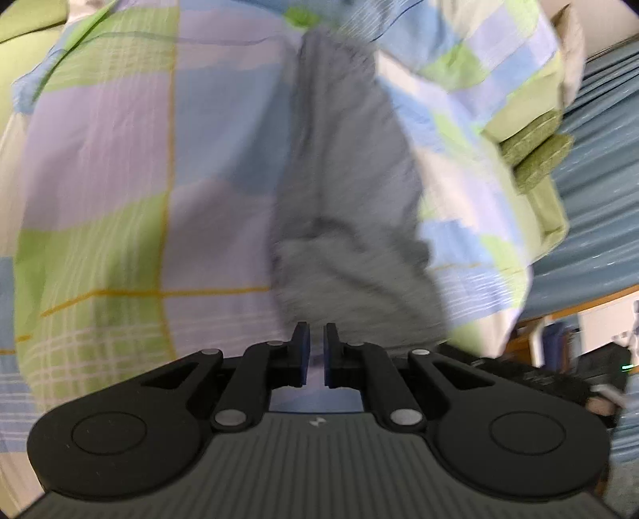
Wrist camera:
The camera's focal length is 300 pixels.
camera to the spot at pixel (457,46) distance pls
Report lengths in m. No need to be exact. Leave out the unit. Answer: 0.52
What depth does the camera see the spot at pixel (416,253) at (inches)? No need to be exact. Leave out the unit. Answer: 12
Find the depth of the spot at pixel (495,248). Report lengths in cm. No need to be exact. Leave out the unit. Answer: 49
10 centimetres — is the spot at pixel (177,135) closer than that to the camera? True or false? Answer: False.
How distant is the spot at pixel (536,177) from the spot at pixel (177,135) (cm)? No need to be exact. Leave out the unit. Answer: 158
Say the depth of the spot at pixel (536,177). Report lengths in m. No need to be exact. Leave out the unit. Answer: 1.15
